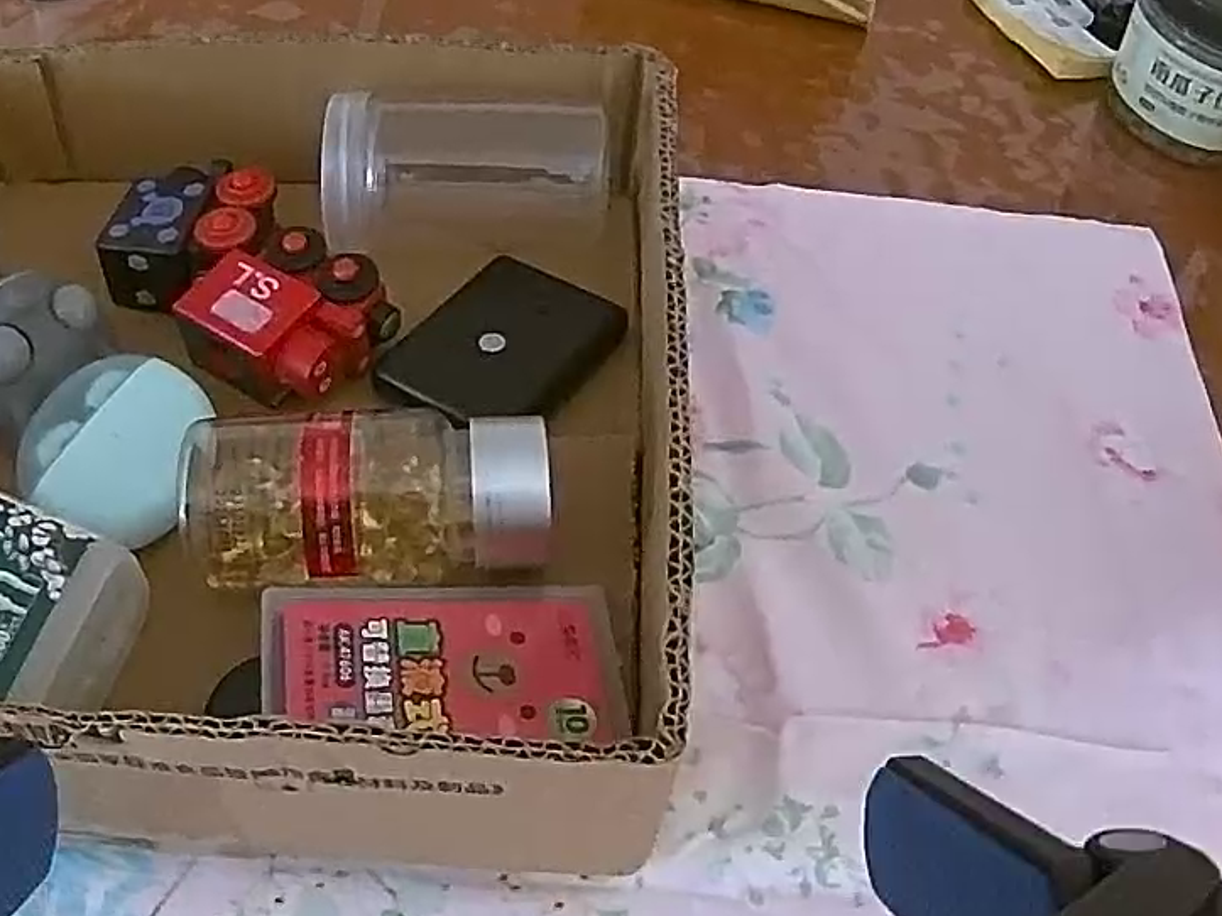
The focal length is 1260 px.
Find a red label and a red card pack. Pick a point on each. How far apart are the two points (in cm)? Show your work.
Red label: at (323, 440), depth ≈ 30.5 cm
Red card pack: at (399, 661), depth ≈ 29.7 cm
Offset in the image plane ≈ 5.6 cm
Depth offset = 30.5 - 29.7 = 0.8 cm
Total distance = √(offset in the image plane² + depth offset²) = √(5.6² + 0.8²) = 5.7 cm
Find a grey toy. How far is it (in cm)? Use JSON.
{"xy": [14, 333], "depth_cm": 33.7}
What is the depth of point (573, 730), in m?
0.289
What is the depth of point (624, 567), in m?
0.335
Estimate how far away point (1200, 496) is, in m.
0.365
